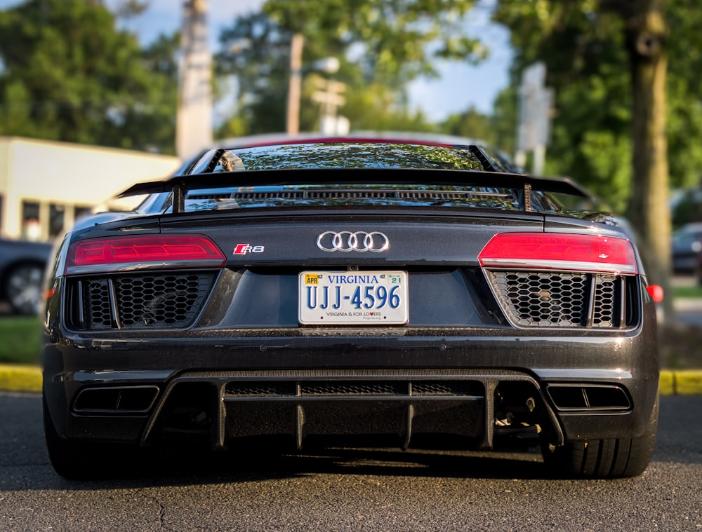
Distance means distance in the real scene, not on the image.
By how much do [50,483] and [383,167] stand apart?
173 centimetres

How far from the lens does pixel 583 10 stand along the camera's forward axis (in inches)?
480

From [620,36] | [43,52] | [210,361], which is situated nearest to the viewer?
[210,361]

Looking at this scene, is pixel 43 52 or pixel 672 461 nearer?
pixel 672 461

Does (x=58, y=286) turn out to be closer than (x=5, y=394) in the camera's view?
Yes

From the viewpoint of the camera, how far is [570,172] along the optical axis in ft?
106

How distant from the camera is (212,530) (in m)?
3.30

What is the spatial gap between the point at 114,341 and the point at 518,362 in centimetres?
132

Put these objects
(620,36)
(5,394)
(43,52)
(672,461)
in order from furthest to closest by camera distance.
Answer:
(43,52), (620,36), (5,394), (672,461)

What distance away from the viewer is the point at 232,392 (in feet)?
11.3

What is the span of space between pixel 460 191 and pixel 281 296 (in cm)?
82

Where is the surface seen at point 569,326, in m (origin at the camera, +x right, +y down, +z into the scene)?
(0.72, 0.20, 3.51)

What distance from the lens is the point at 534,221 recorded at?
3.56 meters

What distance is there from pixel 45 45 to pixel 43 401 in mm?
61057

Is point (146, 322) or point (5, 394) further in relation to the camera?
point (5, 394)

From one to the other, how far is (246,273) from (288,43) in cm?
6808

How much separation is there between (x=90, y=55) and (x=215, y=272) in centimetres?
6217

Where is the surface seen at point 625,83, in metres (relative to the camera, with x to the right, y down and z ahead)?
(4.54, -3.02, 17.58)

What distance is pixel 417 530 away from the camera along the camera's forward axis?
3291 mm

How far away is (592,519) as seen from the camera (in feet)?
11.3

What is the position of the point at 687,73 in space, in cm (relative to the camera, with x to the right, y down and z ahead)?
(725, -416, 2286)

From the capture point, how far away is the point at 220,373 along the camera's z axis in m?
3.42

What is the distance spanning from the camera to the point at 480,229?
3520mm
